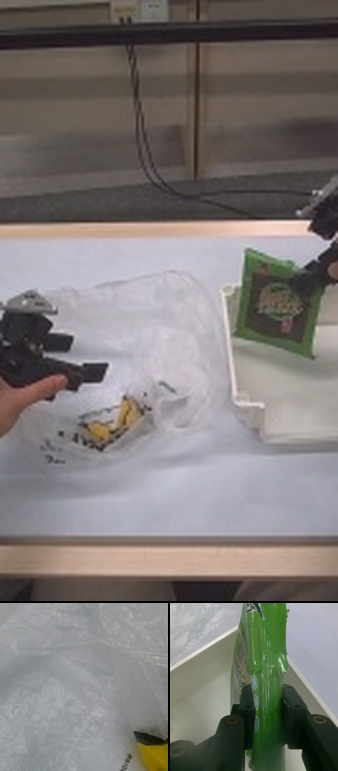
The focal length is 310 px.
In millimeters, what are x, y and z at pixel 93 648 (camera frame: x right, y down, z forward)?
(6, -26, 212)

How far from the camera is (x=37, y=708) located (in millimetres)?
182

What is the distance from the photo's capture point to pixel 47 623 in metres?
0.22

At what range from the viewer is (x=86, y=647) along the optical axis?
0.21 meters

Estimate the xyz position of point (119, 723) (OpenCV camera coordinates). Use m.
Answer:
(0.021, 0.022, 0.191)

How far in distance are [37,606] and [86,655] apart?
0.177ft

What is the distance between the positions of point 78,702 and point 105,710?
18mm

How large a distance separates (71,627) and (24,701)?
6.8cm

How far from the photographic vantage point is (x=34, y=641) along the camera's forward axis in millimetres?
205

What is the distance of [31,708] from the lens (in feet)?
0.59

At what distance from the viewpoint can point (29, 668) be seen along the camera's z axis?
0.19m

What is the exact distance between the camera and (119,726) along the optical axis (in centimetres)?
19.0

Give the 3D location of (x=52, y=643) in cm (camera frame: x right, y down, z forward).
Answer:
(-2.2, -3.0, 20.8)

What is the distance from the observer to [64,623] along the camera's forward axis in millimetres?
219

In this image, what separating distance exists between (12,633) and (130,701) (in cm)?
9.0

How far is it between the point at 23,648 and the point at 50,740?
65mm

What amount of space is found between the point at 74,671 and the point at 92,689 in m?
0.02

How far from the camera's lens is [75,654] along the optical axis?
0.21 metres
